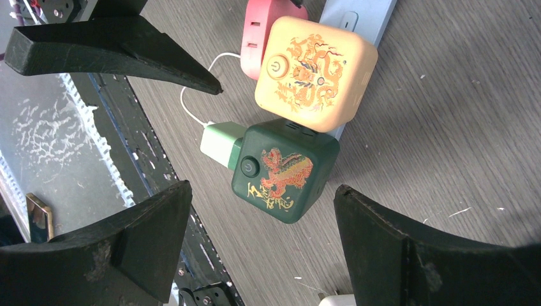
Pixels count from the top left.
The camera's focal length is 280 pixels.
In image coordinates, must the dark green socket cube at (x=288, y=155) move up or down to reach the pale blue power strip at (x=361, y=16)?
up
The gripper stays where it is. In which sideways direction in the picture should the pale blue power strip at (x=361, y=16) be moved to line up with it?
left
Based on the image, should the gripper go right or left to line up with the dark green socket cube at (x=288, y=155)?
right
